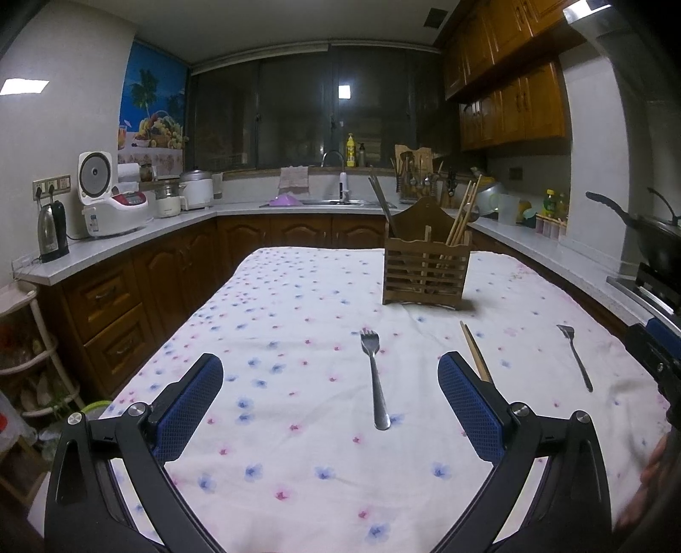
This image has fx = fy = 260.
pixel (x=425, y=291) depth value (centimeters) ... 43
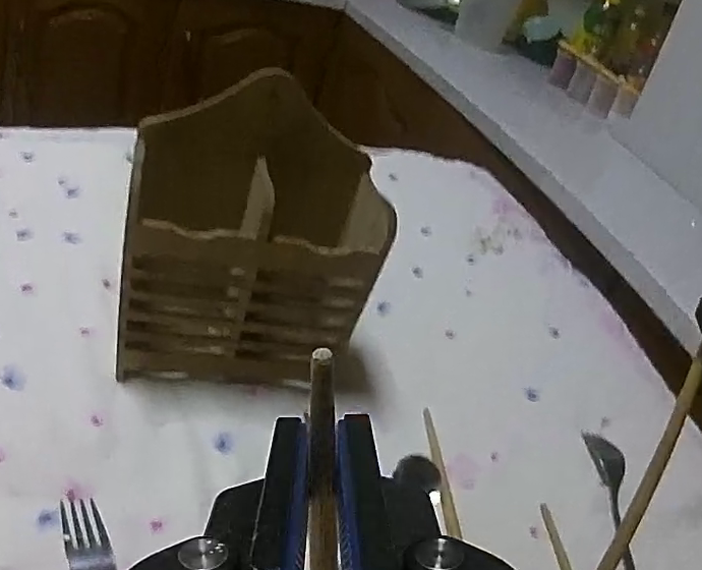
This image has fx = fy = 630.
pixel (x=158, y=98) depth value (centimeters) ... 130
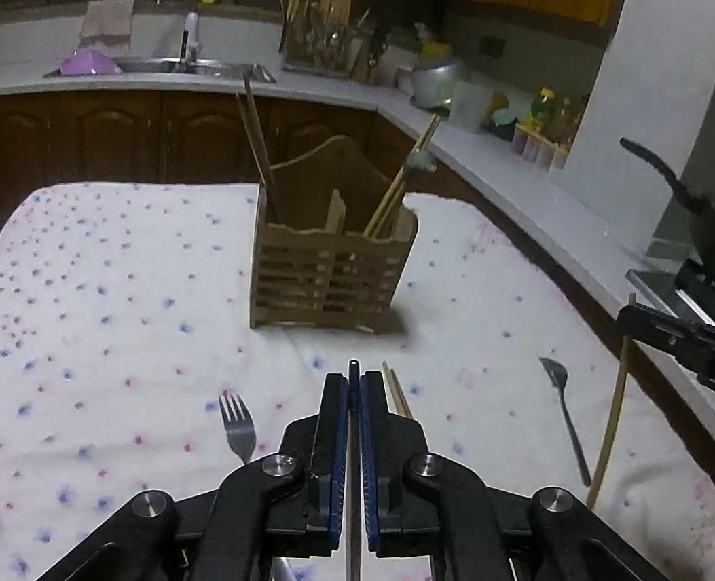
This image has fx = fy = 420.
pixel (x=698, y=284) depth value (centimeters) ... 62
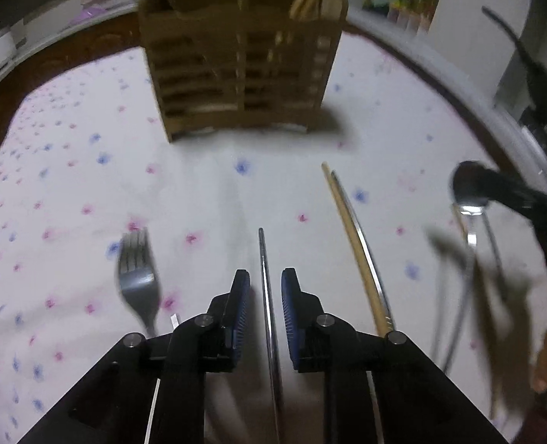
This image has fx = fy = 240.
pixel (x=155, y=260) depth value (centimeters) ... 14
